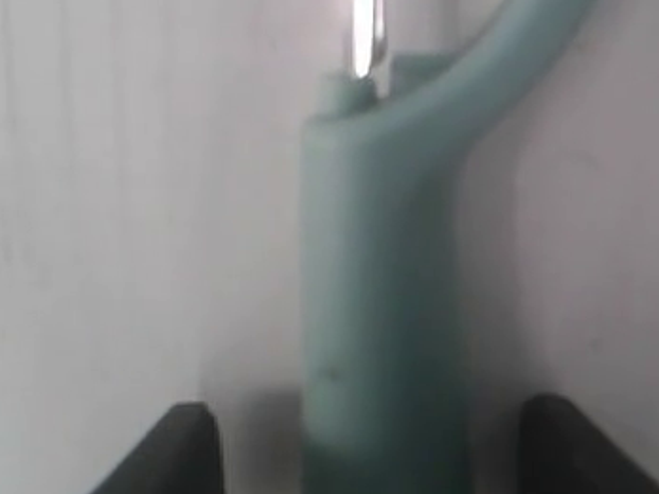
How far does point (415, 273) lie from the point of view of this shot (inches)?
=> 4.1
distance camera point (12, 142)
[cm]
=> 11.4
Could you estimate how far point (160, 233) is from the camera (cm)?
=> 11.6
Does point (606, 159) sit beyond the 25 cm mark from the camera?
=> No
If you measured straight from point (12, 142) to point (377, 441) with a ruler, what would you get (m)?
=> 0.056
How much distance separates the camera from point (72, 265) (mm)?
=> 119
